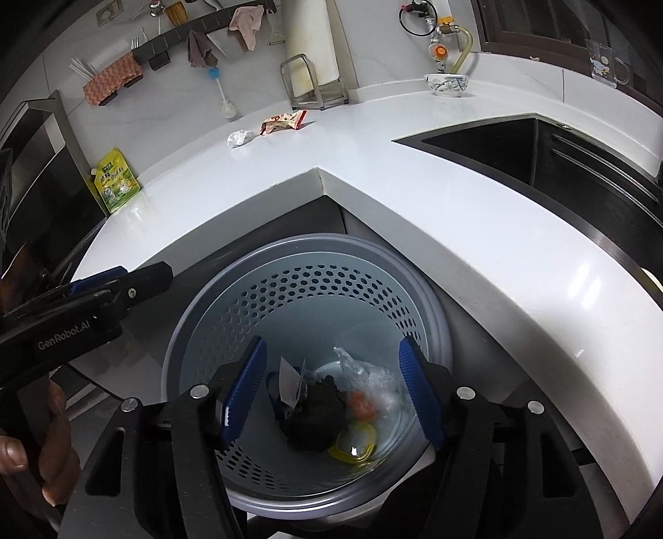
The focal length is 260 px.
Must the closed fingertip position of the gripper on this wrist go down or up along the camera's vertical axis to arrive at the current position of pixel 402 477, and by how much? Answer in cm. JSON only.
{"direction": "down", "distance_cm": 7.9}

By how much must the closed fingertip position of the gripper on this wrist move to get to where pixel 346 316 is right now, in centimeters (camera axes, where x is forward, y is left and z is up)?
(21.5, -1.7, -0.9)

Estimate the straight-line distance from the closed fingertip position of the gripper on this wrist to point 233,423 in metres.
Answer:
0.070

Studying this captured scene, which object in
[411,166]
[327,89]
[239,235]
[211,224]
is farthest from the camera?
[327,89]

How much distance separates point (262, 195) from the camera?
244 millimetres

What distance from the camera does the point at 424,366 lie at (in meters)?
0.091

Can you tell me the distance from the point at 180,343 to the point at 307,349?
0.671 feet

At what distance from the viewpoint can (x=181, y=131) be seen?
1.841ft

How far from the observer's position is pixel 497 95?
16.61 inches

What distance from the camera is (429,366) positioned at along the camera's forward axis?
0.295 ft

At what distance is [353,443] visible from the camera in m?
0.332

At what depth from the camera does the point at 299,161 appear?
276 mm

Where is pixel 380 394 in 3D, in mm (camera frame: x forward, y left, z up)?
(360, -72, -169)

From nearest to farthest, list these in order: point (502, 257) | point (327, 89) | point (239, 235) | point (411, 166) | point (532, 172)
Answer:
1. point (502, 257)
2. point (411, 166)
3. point (239, 235)
4. point (532, 172)
5. point (327, 89)

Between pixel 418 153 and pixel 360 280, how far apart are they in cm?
15.1

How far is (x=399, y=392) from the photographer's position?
351 millimetres

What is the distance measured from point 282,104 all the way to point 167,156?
1.291 ft

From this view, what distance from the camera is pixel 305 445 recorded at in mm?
322

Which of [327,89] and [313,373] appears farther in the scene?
[327,89]

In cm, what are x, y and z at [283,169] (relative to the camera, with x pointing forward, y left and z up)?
(26.9, 5.7, 13.0)

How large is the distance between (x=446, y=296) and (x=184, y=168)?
24.32 inches

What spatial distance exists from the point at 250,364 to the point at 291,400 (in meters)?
0.273

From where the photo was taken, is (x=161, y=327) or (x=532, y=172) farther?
(x=532, y=172)

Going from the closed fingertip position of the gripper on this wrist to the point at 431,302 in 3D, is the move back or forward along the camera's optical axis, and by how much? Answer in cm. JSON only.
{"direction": "forward", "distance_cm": 5.4}

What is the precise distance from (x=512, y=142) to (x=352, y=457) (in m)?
0.585

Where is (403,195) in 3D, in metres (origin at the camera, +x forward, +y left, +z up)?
(0.175, -0.052, 0.064)
